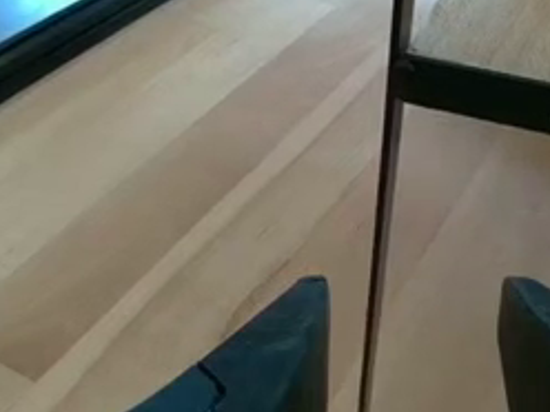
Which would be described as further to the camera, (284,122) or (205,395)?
(284,122)

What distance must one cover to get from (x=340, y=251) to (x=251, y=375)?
0.239 m

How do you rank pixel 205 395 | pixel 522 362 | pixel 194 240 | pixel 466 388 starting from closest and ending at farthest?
pixel 205 395, pixel 522 362, pixel 466 388, pixel 194 240

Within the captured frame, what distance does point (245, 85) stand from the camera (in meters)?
0.411

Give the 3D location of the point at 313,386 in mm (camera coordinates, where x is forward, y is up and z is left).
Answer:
(87, -22, -5)

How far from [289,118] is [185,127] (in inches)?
2.17

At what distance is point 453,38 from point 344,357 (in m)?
0.159

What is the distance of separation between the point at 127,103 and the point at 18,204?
3.56 inches

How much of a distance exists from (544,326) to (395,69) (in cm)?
6.9

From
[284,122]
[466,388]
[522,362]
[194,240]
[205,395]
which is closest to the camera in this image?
[205,395]

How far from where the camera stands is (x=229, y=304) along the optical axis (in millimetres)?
291

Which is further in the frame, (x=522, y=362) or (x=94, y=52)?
(x=94, y=52)

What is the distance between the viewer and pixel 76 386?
26.3 cm

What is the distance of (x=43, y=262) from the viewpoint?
309 mm

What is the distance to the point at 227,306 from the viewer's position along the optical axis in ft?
0.951

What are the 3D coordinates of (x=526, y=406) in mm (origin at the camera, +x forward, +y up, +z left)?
(90, -26, -32)

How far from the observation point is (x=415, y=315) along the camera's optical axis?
0.928 feet

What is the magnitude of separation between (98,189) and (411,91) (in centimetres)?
23.1

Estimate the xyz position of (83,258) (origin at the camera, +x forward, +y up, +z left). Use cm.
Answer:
(31.1, -2.2, 8.0)

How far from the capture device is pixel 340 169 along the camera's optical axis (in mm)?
354

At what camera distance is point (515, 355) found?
0.306ft

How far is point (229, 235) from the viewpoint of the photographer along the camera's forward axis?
0.319 metres

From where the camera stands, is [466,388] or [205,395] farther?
[466,388]
